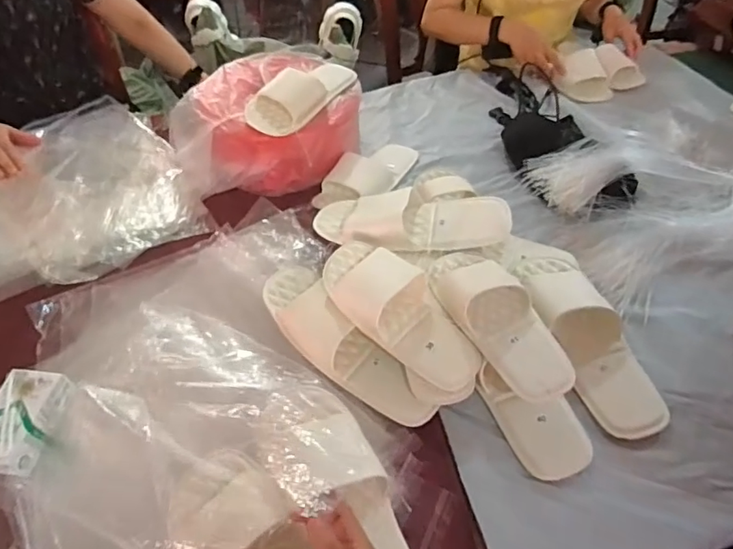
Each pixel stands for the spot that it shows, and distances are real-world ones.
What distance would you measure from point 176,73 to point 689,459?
4.105ft

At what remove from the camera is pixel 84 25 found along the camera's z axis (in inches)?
43.21

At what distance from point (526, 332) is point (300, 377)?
0.866 ft

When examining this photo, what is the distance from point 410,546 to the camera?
521mm

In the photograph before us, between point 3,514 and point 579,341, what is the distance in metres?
0.670

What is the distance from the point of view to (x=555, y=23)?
1174mm

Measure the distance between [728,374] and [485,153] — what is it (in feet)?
1.656

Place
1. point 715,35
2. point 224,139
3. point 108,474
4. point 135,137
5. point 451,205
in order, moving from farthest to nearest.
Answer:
point 715,35
point 135,137
point 224,139
point 451,205
point 108,474

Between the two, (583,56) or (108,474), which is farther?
(583,56)

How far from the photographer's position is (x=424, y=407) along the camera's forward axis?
0.609 meters

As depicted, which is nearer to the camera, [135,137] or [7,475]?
[7,475]

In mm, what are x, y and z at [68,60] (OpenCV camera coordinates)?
(-616, -445, 1080)

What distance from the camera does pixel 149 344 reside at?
0.606 m

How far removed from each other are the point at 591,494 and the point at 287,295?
41.3cm

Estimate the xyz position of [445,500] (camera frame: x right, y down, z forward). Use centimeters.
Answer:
(8.3, 23.8, 54.8)

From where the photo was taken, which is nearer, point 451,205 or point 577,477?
point 577,477

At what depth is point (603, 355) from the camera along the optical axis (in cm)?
63.6

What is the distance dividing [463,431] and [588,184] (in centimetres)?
41.0

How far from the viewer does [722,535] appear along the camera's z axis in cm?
50.0

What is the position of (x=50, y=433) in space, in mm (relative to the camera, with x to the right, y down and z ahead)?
(-353, 178, 590)

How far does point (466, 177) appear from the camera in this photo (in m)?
0.877

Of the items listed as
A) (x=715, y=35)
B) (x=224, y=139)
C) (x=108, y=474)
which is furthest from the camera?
(x=715, y=35)

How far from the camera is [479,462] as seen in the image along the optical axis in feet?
1.869
